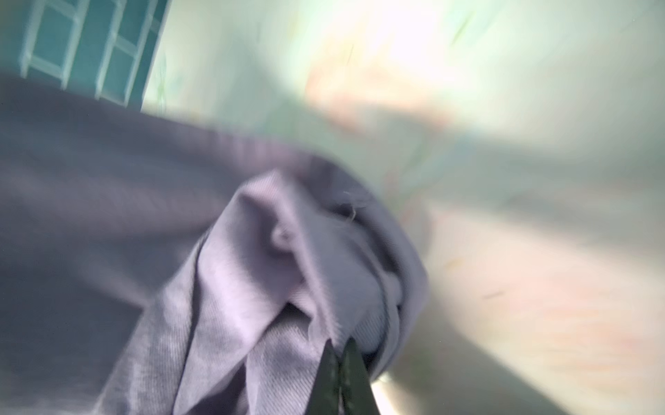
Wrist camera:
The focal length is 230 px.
The distance from the camera to the spot at pixel (x=581, y=344) is 151 mm.
Looking through the camera, the spot at pixel (x=314, y=136) is about 260 mm away.
The photo places the spot at pixel (x=453, y=200) at a depth of 192 mm.
Measured point to point, the spot at pixel (x=226, y=35) and the spot at pixel (x=581, y=344) are 508 mm apart.
The camera sees the spot at pixel (x=112, y=66) at a depth of 427 mm.
The camera is separated from the spot at pixel (x=440, y=35) by 211 mm.
The distance from the spot at pixel (x=314, y=136) to the spot at pixel (x=100, y=54) is 462 mm.
